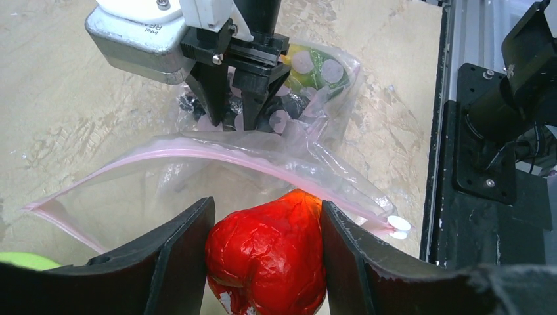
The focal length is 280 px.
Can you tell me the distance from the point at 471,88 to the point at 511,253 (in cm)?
21.6

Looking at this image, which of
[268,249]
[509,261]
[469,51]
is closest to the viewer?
[268,249]

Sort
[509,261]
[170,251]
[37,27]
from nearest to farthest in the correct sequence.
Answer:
[170,251]
[509,261]
[37,27]

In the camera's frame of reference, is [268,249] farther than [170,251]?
Yes

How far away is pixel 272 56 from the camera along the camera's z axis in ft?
0.58

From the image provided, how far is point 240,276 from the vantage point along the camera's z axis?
114 mm

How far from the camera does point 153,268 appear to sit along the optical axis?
7.5 centimetres

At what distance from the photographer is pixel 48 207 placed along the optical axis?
0.890 feet

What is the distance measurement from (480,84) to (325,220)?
1.272 ft

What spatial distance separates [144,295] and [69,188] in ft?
0.89

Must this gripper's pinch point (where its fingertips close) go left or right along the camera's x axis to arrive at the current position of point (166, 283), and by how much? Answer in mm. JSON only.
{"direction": "left", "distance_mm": 27}

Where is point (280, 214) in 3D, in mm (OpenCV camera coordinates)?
(-1, 26, 131)

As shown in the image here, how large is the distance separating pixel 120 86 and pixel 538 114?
444mm

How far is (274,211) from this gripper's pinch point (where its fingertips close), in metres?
0.02

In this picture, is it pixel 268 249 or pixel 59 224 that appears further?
pixel 59 224

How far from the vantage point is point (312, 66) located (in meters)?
0.31

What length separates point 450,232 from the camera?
0.30m

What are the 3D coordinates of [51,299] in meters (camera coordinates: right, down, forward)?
(-0.038, 0.023, 0.046)

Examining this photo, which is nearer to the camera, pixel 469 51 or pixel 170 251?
pixel 170 251

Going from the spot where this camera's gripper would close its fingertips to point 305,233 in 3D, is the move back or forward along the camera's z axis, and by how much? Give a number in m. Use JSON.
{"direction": "back", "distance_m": 0.022}

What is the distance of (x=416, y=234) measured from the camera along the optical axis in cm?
30.1

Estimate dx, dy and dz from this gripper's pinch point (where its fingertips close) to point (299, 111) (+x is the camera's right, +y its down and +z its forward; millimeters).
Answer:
(25, -73, 145)

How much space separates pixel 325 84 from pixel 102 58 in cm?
27.9

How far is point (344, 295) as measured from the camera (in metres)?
0.09

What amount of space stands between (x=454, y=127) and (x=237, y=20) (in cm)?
32.3

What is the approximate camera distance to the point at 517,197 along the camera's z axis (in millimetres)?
322

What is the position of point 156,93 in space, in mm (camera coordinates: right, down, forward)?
(-150, -78, 339)
